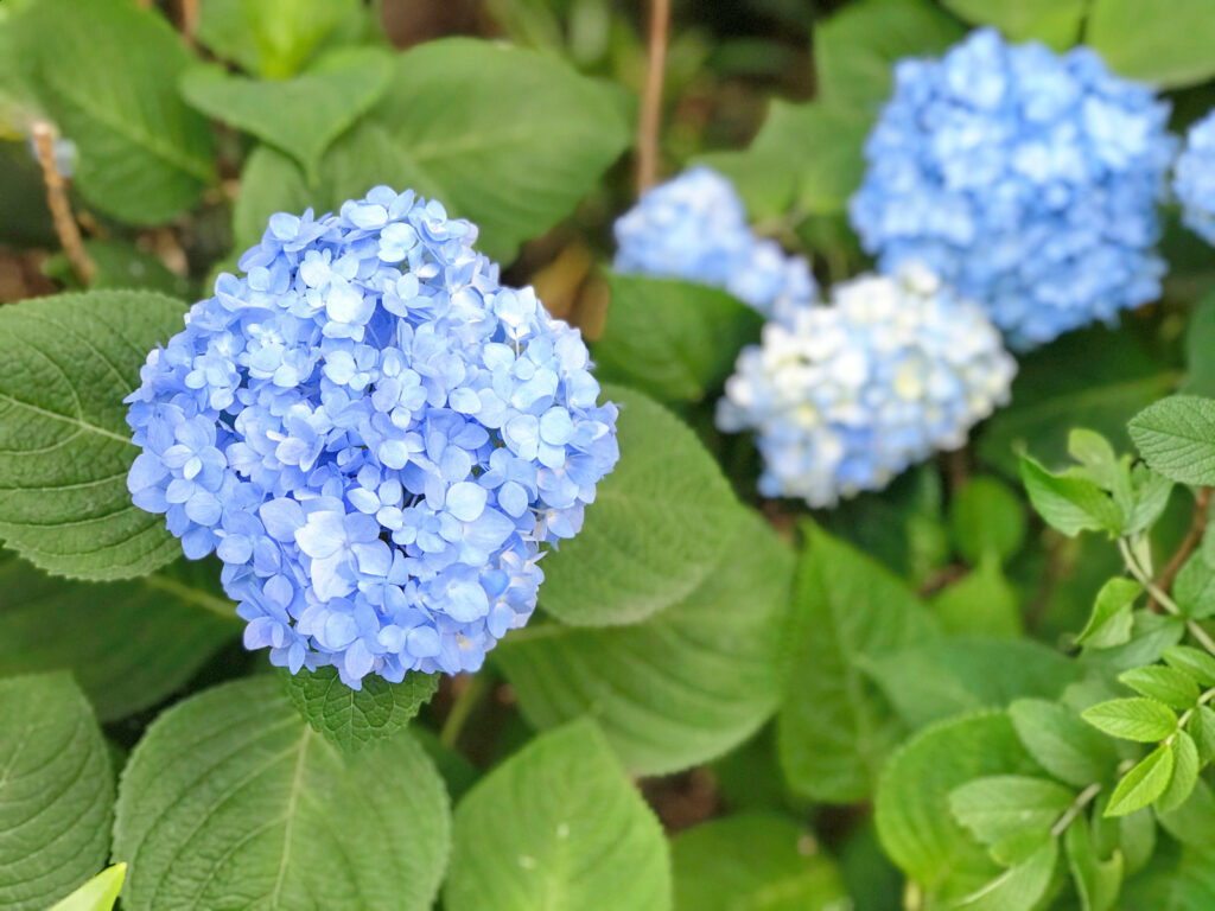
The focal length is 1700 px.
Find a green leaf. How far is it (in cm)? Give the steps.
Pixel: (668, 664)
Endpoints: (527, 718), (786, 618)
Span in the image = sqrt((786 - 527)**2 + (718 - 618)**2) = 278 px
Actual span ~ 9.7 cm
Distance = focal length * actual span / span in the image = 1700 * 9.7 / 278 = 59.3 cm
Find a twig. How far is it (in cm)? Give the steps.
Pixel: (61, 204)
Endpoints: (36, 120), (86, 285)
Span in the image = sqrt((86 - 36)**2 + (285 - 120)**2) = 172 px
Actual span ~ 6.0 cm
Distance = focal length * actual span / span in the image = 1700 * 6.0 / 172 = 59.3 cm
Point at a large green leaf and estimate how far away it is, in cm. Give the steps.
Pixel: (464, 144)
Endpoints: (242, 184), (624, 118)
Span in the image = sqrt((624 - 242)**2 + (184 - 118)**2) = 388 px
Actual span ~ 14.3 cm
Distance = focal length * actual span / span in the image = 1700 * 14.3 / 388 = 62.7 cm
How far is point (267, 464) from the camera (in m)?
0.433
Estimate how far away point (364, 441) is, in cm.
43.4
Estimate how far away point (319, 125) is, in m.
0.550
